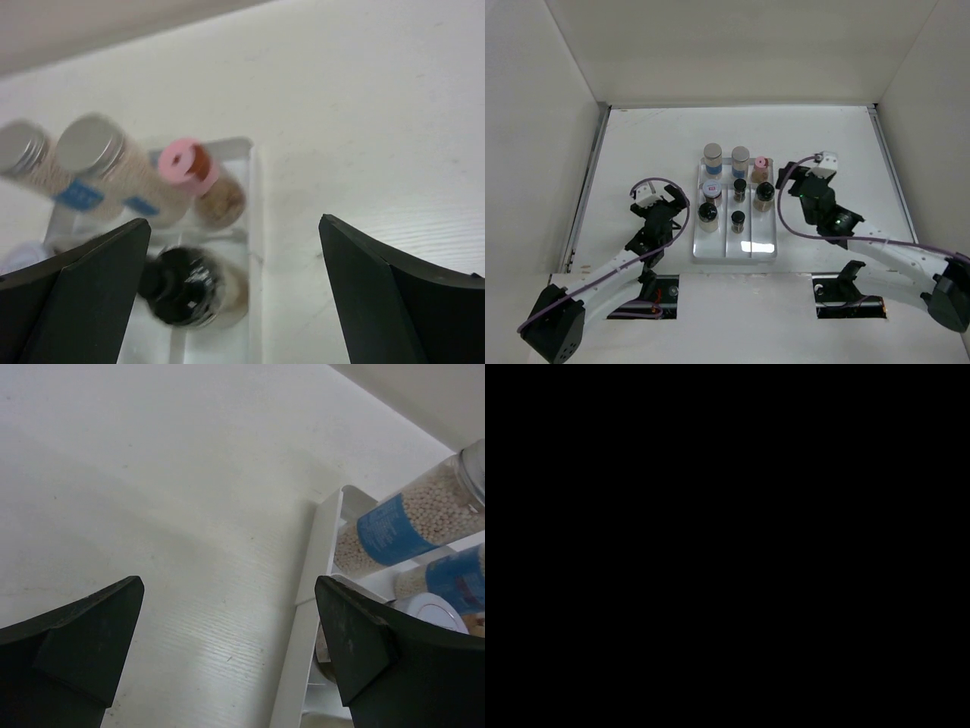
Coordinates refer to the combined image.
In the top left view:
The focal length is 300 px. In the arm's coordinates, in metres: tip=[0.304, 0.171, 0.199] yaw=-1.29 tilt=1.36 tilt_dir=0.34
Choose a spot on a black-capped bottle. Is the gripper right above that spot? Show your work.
Black-capped bottle: at (182, 287)
Spot straight below the gripper: (289, 282)
Gap right in the picture ≈ -0.057 m
Gap up in the picture ≈ -0.019 m
Picture right, in the arm's axes = (cos(yaw), sin(yaw)) = (cos(-1.29), sin(-1.29)) = (0.277, -0.961)
Picture up, in the arm's axes = (-sin(yaw), cos(yaw)) = (0.961, 0.277)
Move = gap right × picture right + gap up × picture up = -0.057 × (0.277, -0.961) + (-0.019) × (0.961, 0.277) = (-0.034, 0.050) m
Goal = tip + move = (0.304, 0.171) + (-0.034, 0.050) = (0.270, 0.221) m
Length of the move = √((-0.034)² + 0.050²) = 0.060 m
Lined up (within 0.02 m)? 0.060 ≥ 0.02, so no
